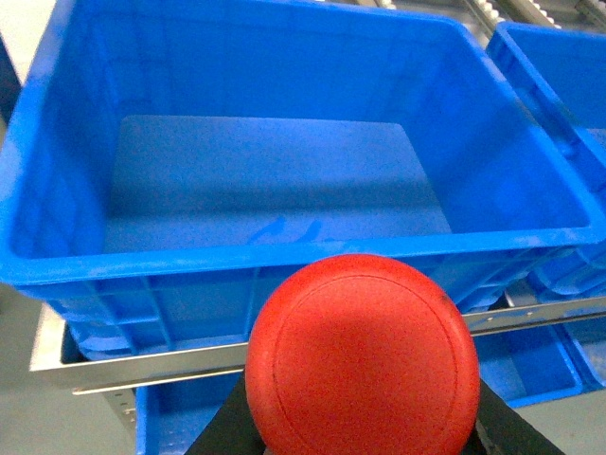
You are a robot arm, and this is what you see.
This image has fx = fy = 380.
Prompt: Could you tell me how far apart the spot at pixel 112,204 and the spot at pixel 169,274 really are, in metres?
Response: ~0.234 m

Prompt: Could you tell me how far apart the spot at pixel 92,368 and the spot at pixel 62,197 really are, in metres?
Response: ~0.139 m

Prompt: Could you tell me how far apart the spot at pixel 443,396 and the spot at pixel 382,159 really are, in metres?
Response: ~0.491 m

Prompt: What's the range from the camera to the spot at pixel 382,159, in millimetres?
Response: ~527 mm

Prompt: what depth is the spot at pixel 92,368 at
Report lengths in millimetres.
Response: ~312 mm

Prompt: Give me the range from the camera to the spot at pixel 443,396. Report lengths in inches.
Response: ~2.4 in

